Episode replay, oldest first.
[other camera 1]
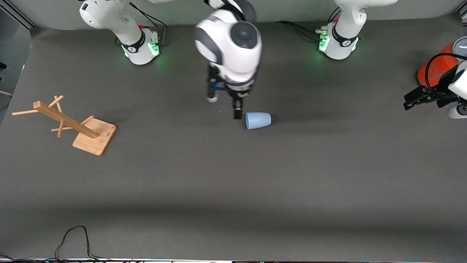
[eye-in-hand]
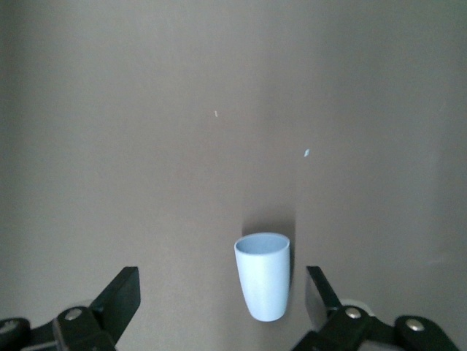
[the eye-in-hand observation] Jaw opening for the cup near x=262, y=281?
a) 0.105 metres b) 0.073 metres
b
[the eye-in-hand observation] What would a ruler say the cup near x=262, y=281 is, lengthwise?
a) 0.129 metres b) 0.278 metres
a
